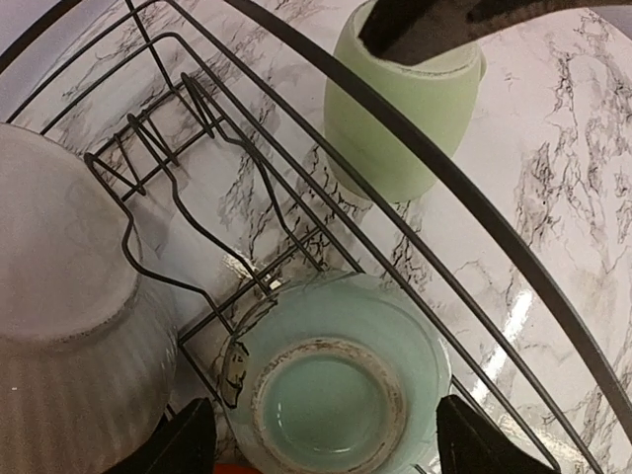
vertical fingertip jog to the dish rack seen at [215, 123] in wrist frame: up 7.6 cm
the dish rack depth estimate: 22.1 cm
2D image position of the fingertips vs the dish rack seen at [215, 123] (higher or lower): lower
